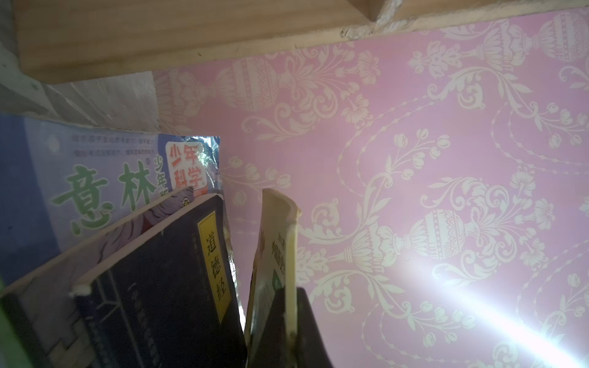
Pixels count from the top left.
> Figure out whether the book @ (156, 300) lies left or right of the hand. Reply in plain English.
Compared with the jaws, the book @ (156, 300) is off to the left.
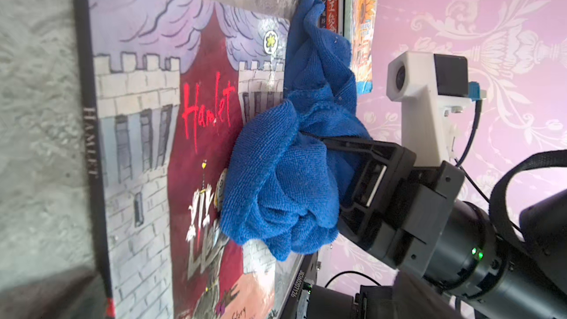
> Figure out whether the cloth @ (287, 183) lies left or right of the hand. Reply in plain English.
Compared with the jaws, the cloth @ (287, 183) is off to the right.
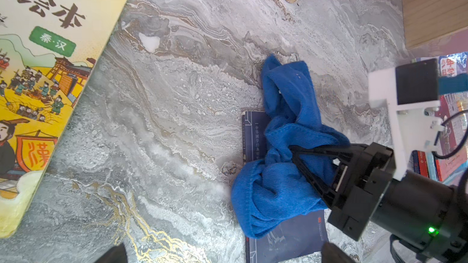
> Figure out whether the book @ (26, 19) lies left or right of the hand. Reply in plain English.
Compared with the jaws, the book @ (26, 19) is off to the left.
